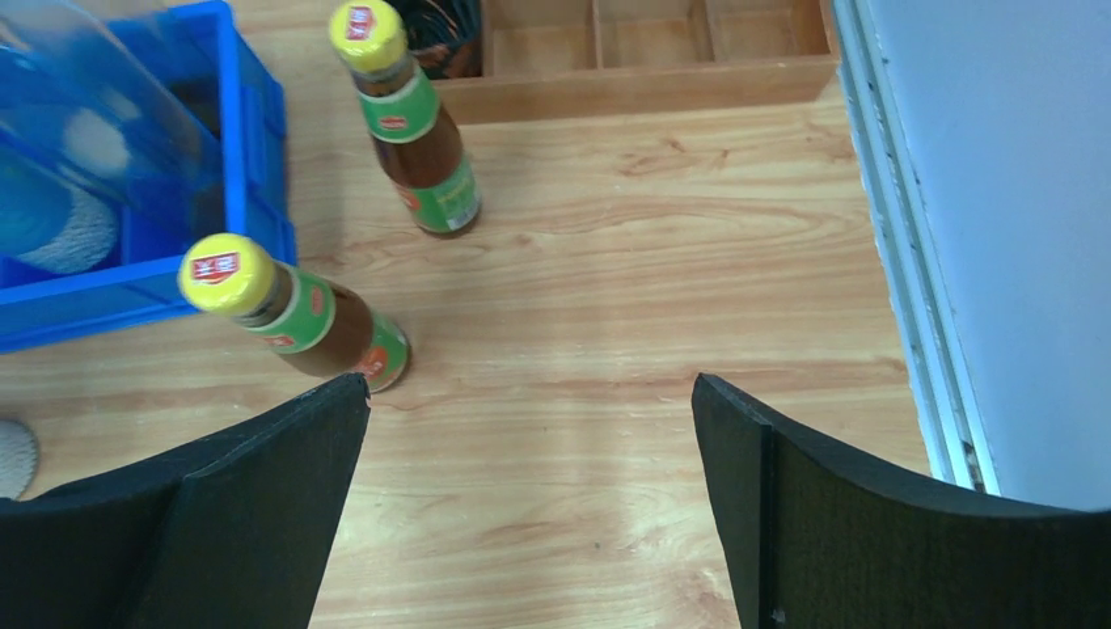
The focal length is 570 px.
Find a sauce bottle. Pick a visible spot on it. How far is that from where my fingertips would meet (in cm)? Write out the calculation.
Where the fingertips would meet: pixel (527, 385), depth ≈ 14.9 cm
Sauce bottle: pixel (414, 131), depth ≈ 30.0 cm
Ahead = object depth - fingertip depth = 30.0 - 14.9 = 15.1 cm
Right of the fingertips ≈ -6.7 cm
Down from the fingertips ≈ -11.6 cm
Total distance = sqrt(ahead^2 + right^2 + down^2) = sqrt(15.1^2 + (-6.7)^2 + (-11.6)^2) = 20.2 cm
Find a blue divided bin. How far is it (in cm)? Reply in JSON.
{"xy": [55, 308], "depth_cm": 36.3}
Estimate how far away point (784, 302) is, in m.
0.403
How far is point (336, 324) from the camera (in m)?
0.284
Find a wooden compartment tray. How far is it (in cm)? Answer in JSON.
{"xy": [708, 55], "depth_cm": 42.6}
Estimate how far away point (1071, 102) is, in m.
0.332
